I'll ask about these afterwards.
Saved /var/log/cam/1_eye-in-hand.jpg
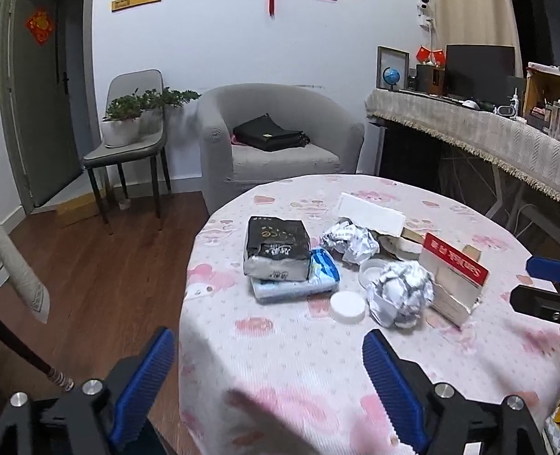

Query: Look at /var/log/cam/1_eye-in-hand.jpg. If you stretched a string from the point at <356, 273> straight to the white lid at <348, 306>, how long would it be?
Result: That's roughly 6 centimeters.
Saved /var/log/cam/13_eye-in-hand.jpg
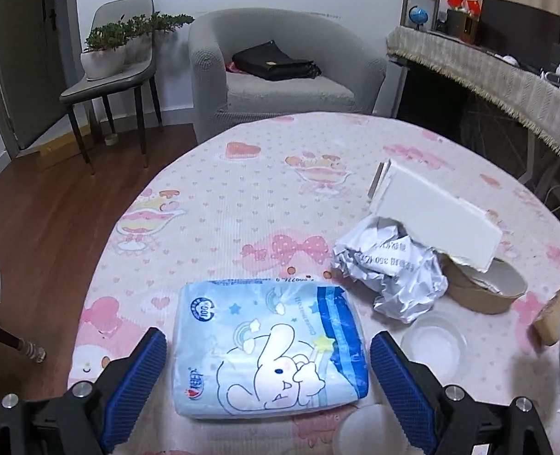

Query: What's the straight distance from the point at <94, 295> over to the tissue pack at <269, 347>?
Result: Approximately 10 centimeters.
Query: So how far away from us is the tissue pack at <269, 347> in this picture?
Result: It's roughly 10 centimeters from the lens.
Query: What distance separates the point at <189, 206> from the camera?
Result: 18 centimeters or so.
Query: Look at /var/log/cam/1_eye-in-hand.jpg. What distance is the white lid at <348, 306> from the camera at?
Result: Maybe 22 centimeters.
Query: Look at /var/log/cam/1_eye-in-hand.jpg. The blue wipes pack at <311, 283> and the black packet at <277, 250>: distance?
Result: I get 4 centimeters.
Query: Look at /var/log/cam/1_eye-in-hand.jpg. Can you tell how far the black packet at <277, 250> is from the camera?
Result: Estimated at 23 centimeters.
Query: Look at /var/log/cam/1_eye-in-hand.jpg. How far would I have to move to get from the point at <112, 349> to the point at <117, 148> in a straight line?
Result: About 95 centimeters, straight-line.
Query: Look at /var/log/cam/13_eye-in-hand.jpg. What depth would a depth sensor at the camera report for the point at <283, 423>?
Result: Maybe 9 centimeters.
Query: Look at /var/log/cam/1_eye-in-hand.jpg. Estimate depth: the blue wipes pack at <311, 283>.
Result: About 23 centimeters from the camera.
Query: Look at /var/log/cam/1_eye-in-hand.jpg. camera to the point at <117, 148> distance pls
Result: Close to 119 centimeters.
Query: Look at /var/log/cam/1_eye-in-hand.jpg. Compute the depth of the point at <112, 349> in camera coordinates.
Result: About 71 centimeters from the camera.
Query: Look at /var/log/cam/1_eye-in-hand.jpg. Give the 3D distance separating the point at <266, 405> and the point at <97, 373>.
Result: They're about 78 centimeters apart.
